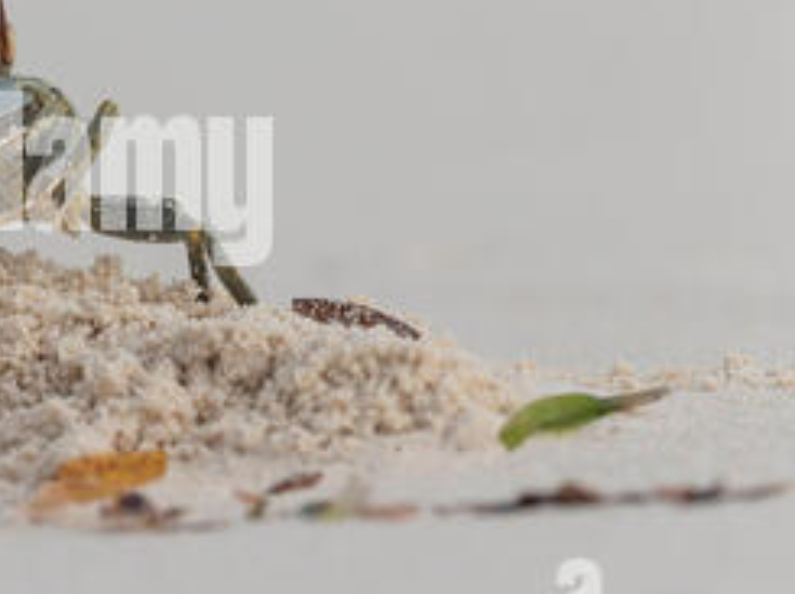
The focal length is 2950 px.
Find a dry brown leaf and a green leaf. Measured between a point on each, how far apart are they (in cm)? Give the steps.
Dry brown leaf: pixel (102, 478), depth: about 79.0 cm
Green leaf: pixel (569, 413), depth: about 82.0 cm
Gap across the image: about 13.1 cm
Depth gap = 82.0 - 79.0 = 3.0 cm
Straight-line distance = sqrt(gap across the image^2 + depth gap^2) = sqrt(13.1^2 + 3.0^2) = 13.4 cm
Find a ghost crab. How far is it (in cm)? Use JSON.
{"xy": [34, 141], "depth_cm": 95.0}
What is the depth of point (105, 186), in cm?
96.5
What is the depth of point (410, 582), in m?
0.701
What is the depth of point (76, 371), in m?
0.871
